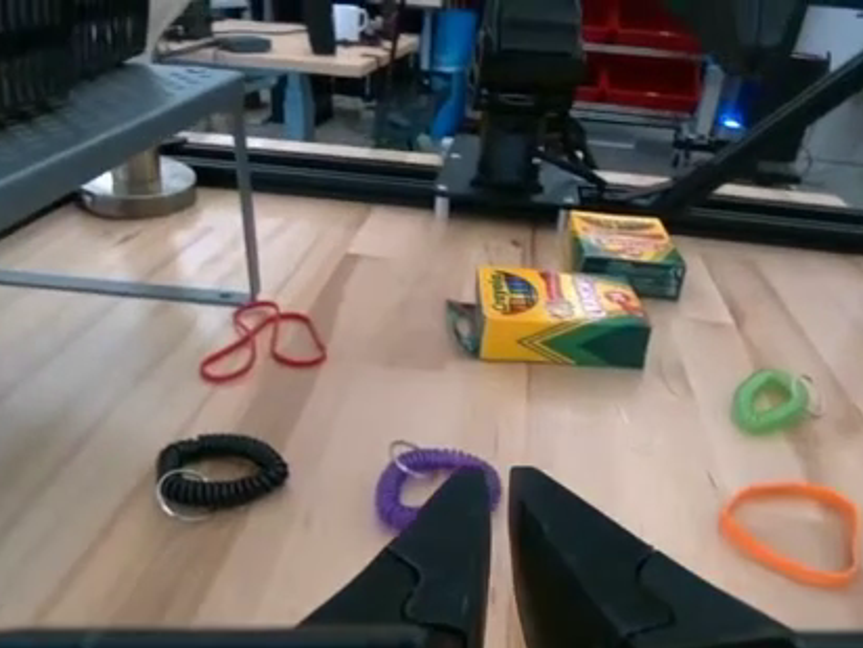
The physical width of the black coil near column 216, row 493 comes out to 2.1 in.
